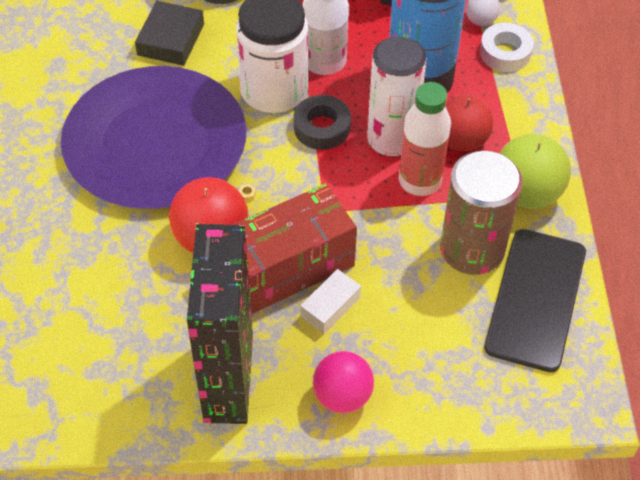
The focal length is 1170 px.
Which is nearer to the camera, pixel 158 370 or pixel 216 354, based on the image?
pixel 216 354

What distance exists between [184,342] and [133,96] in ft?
1.032

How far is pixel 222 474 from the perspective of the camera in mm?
2032

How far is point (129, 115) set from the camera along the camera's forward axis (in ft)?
4.202

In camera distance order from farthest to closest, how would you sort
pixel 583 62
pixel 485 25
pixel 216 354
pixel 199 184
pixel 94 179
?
1. pixel 583 62
2. pixel 485 25
3. pixel 94 179
4. pixel 199 184
5. pixel 216 354

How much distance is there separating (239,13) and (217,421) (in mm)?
421

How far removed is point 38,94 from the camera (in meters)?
1.302

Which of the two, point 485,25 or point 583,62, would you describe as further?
point 583,62

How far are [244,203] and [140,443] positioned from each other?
254 mm

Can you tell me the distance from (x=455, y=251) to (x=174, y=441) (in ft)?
1.068

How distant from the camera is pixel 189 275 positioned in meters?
1.168

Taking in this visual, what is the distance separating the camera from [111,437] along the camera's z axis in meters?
1.068

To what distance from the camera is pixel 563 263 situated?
117.0 cm

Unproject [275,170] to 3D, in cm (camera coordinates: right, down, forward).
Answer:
(-4.7, -7.4, 124.4)

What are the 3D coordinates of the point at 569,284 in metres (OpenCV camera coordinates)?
(0.246, 0.044, 1.156)

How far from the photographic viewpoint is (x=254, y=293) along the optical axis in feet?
3.659

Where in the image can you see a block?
[330,301]

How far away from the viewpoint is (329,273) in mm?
1160
